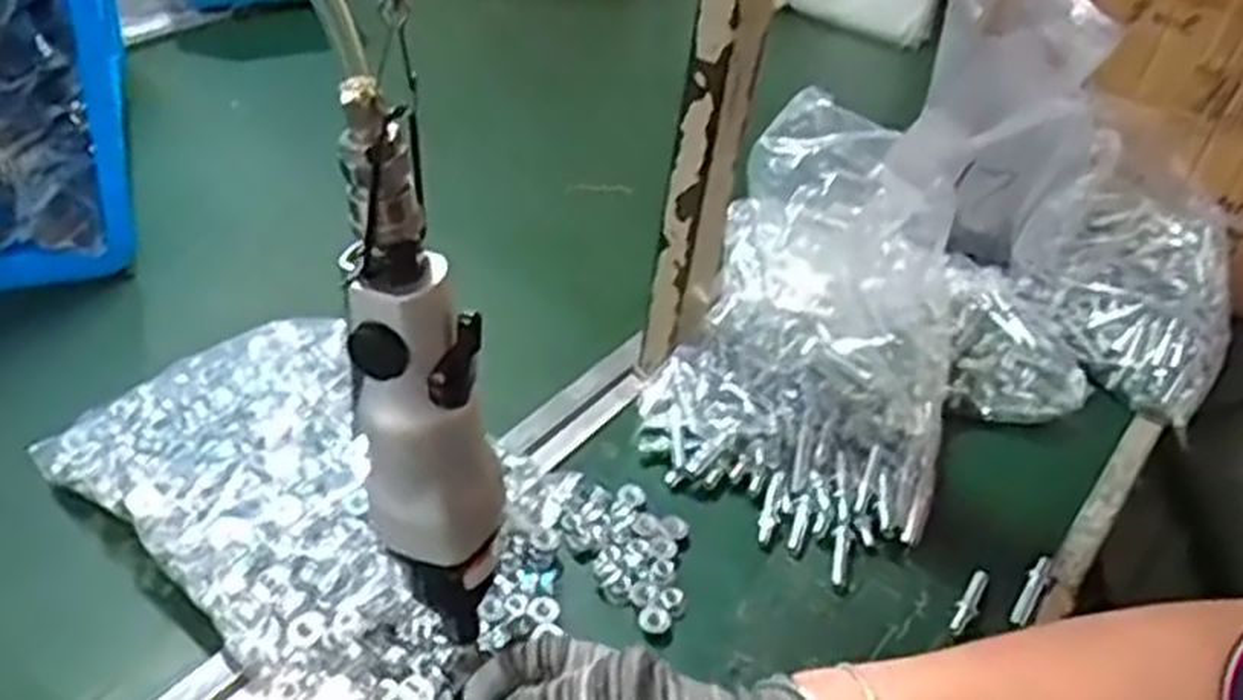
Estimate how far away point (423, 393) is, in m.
0.367
